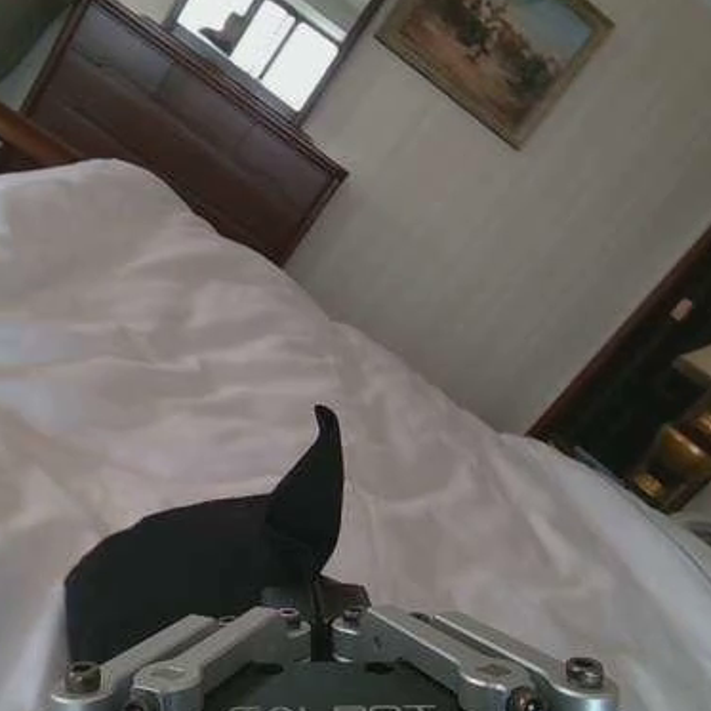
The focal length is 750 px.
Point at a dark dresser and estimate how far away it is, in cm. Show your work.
Pixel: (122, 90)
Edges: (56, 47), (313, 218)
Size in pixels = sqrt((313 - 56)^2 + (218 - 47)^2) = 309 px
True size: about 112.1 cm
Distance = focal length * true size / size in pixels = 750 * 112.1 / 309 = 272.1 cm
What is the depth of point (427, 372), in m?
3.698
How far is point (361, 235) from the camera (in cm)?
345.4
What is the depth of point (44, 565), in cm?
36.7
